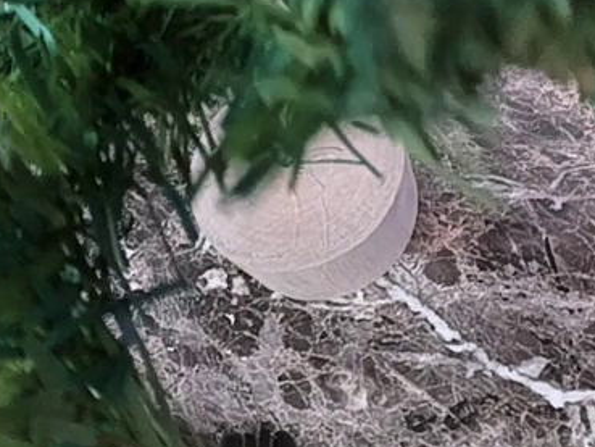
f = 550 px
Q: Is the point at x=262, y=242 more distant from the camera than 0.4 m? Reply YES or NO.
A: NO.
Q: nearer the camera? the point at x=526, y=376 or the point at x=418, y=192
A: The point at x=526, y=376.
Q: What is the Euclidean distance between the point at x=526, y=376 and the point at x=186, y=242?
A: 0.179 m.
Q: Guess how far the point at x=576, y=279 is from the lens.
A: 0.220 m.
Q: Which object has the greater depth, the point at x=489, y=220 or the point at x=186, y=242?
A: The point at x=186, y=242.
